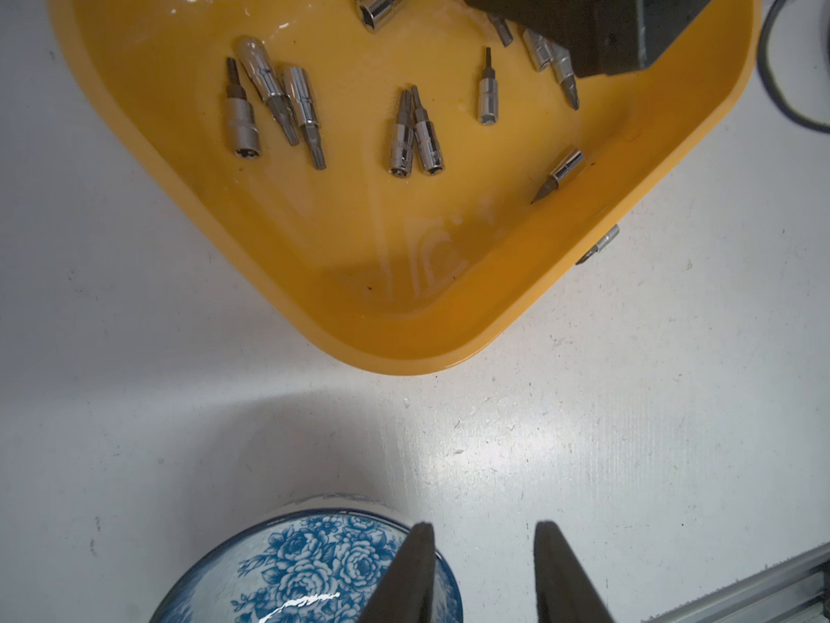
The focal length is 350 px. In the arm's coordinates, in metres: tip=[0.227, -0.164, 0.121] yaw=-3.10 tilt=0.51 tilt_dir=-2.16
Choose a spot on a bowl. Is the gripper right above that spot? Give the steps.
Bowl: at (306, 567)
Spot straight below the gripper: (395, 408)
Error right in the picture ≈ -0.047 m
Error up in the picture ≈ -0.063 m
Picture right, in the arm's axes = (cos(yaw), sin(yaw)) = (cos(-3.10), sin(-3.10)) = (-0.999, -0.042)
Picture up, in the arm's axes = (-sin(yaw), cos(yaw)) = (0.042, -0.999)
Move = error right * picture right + error up * picture up = -0.047 * (-0.999, -0.042) + (-0.063) * (0.042, -0.999) = (0.044, 0.065) m
New position = tip + move = (0.227, -0.164) + (0.044, 0.065) = (0.271, -0.099) m
Distance to move = sqrt(0.044^2 + 0.065^2) = 0.078 m
Lined up (within 0.02 m)? 0.078 >= 0.02, so no
